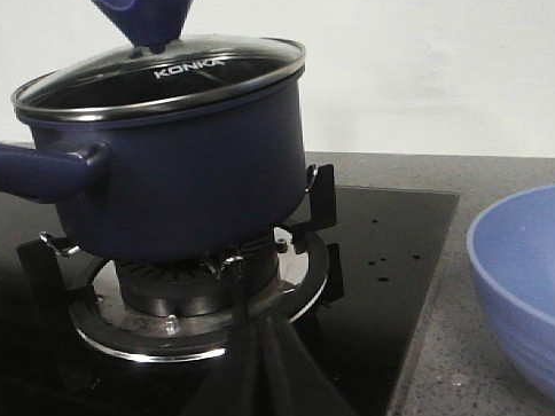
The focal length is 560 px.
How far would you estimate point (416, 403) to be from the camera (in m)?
0.279

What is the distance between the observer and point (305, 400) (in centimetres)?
8.2

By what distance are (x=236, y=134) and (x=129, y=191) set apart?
0.062 m

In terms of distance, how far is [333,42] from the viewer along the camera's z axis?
56.1cm

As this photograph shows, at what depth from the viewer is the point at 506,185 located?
0.487 m

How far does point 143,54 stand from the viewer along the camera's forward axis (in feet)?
1.013

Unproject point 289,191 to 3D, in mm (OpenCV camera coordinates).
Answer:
(7, -9, 325)

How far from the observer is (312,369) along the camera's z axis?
92 mm

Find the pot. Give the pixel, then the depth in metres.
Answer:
(192, 166), 0.279 metres

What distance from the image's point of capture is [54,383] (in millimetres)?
316

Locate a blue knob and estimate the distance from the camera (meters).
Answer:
(147, 10), 0.301 meters

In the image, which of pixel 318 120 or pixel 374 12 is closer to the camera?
pixel 374 12

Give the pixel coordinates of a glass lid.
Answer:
(162, 75)

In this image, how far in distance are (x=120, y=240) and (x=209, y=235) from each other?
4.7cm

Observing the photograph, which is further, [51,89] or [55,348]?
[55,348]

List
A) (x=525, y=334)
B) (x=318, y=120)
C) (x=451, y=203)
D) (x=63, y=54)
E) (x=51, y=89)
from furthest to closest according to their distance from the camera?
(x=63, y=54), (x=318, y=120), (x=451, y=203), (x=51, y=89), (x=525, y=334)

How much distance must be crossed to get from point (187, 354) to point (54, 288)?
0.107 meters

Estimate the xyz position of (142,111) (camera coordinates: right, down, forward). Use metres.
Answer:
(-0.063, -0.045, 0.262)

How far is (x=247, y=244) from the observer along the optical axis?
0.341 meters

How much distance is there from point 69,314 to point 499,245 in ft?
0.877
